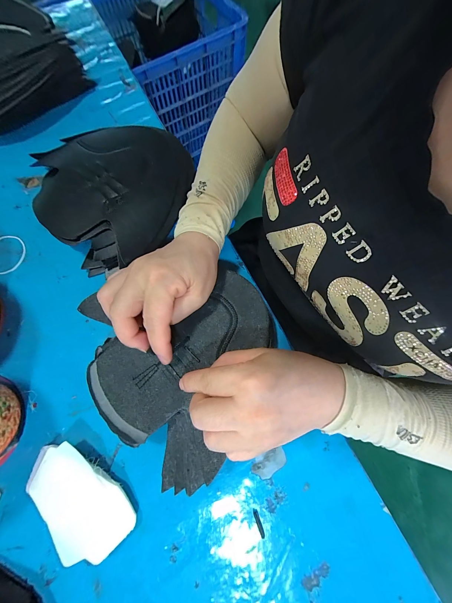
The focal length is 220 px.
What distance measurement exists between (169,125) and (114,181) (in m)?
0.622

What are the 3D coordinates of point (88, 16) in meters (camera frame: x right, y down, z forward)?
(-0.266, -0.551, 0.432)

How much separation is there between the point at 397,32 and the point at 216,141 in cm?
18.5

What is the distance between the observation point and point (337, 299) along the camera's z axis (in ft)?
0.622

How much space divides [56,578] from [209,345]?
9.76 inches

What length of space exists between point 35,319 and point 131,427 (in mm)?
190

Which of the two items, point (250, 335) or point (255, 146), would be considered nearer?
point (250, 335)

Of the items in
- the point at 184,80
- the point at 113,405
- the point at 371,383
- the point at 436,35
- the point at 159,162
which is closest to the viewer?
the point at 436,35

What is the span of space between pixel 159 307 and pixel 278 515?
0.760 ft

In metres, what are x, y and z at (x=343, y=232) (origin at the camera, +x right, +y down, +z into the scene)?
(0.089, -0.053, 0.170)

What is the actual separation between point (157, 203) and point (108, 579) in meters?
0.385

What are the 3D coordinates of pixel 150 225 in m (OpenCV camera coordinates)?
(-0.094, -0.095, 0.280)

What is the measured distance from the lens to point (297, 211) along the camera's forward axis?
0.607ft

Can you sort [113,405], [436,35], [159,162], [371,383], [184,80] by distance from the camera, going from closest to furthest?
1. [436,35]
2. [371,383]
3. [113,405]
4. [159,162]
5. [184,80]

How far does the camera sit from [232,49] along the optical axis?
634 millimetres

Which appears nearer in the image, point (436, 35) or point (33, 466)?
point (436, 35)

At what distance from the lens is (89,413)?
0.243 meters

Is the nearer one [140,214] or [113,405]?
[113,405]

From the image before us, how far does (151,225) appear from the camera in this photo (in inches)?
11.02

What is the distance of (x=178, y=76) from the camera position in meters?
0.613

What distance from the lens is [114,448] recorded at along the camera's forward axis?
23.5 cm

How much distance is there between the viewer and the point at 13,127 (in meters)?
0.349

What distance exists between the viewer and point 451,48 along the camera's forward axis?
0.353 feet
